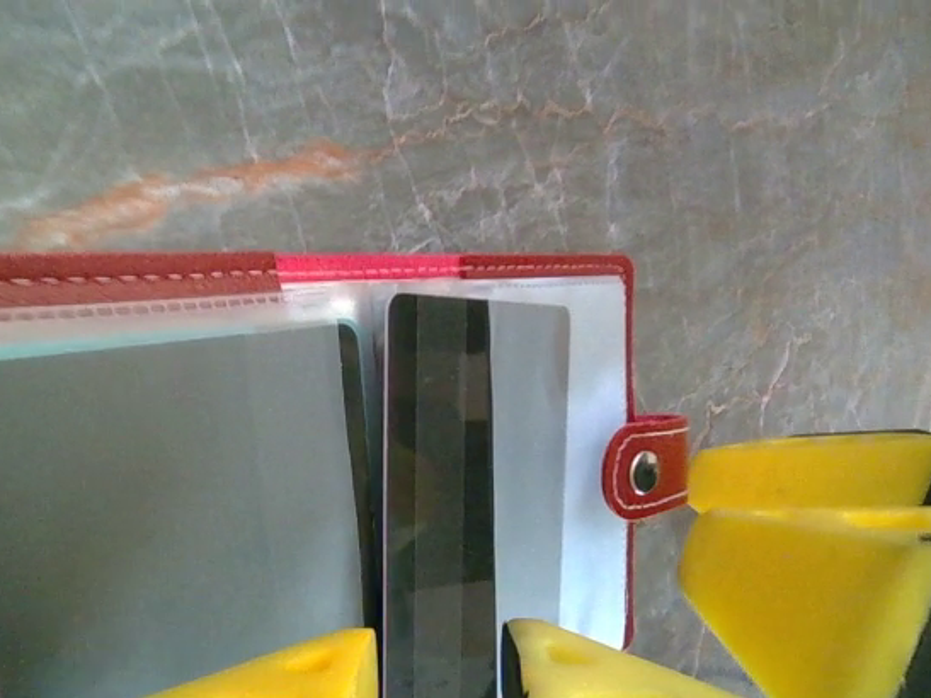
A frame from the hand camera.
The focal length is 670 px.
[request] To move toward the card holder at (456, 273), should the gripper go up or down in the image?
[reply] Up
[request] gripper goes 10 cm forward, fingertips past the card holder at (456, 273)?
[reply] Yep
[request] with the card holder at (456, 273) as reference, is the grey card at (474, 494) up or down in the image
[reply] Down
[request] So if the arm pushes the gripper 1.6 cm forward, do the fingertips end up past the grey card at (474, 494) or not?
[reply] Nope
